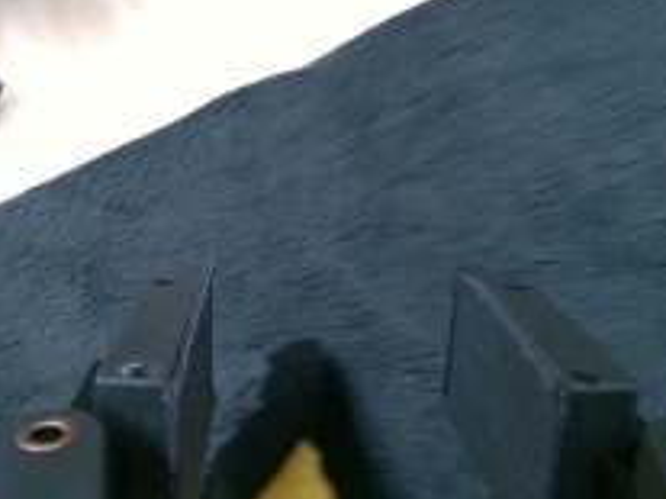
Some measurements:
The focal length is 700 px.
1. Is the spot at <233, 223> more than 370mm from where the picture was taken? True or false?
False.
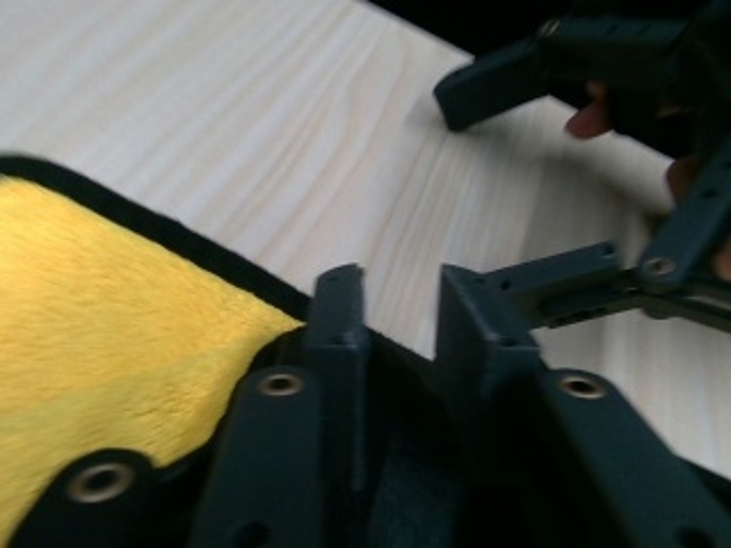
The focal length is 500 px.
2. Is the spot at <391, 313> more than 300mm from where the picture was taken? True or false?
False.
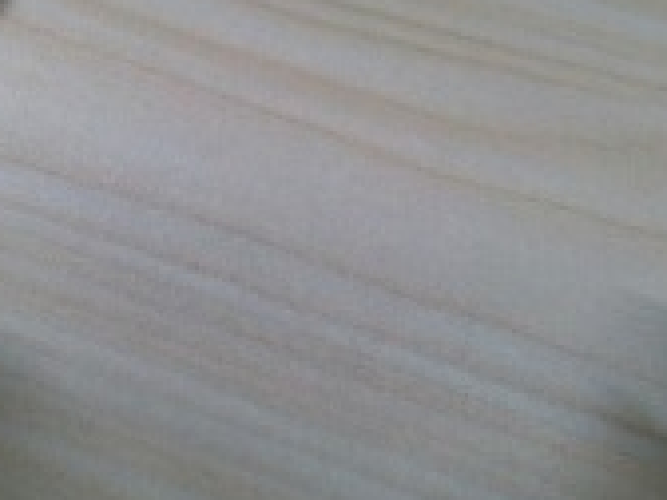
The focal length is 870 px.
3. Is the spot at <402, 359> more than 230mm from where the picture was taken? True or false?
False.
